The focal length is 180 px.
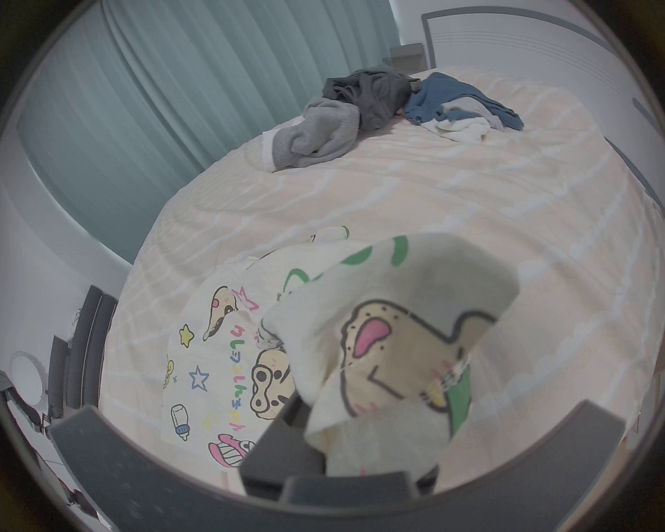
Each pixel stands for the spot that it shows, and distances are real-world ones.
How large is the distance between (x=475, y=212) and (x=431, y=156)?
5.30 inches

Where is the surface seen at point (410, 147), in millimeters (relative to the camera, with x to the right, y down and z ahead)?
(132, -200, 255)

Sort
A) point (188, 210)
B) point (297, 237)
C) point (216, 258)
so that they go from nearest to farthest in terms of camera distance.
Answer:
point (297, 237) → point (216, 258) → point (188, 210)

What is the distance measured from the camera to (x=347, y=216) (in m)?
0.21

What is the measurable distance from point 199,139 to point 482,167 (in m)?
1.58

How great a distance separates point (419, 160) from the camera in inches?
8.86

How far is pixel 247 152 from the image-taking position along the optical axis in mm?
643

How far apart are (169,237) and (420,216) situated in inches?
26.82

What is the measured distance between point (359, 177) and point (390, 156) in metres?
0.09

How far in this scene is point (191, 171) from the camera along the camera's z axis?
1065 mm

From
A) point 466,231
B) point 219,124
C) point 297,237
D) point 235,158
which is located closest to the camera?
point 466,231

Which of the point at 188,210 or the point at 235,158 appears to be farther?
the point at 235,158

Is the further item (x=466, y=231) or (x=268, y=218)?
(x=268, y=218)

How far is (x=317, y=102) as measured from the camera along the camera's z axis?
29.0 cm

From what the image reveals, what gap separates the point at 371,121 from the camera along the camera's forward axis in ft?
0.96

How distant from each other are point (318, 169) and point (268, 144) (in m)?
0.15

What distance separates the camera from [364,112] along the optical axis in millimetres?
280

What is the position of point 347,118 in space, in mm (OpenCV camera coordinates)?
(28, -270, 271)

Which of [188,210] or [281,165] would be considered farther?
[188,210]

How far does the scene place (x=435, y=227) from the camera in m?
0.16

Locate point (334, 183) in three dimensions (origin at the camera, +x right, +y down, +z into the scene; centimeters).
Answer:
(0.3, -12.4, 25.3)

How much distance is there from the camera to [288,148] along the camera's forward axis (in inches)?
12.43

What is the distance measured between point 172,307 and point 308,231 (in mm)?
283
